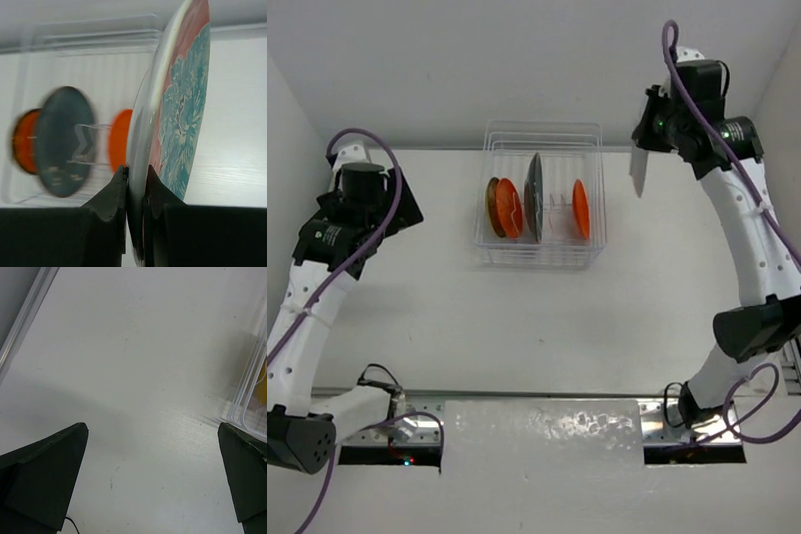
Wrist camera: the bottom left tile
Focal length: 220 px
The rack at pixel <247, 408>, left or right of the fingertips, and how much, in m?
About 0.185 meters right.
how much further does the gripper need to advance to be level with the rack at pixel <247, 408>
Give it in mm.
193 millimeters or so.
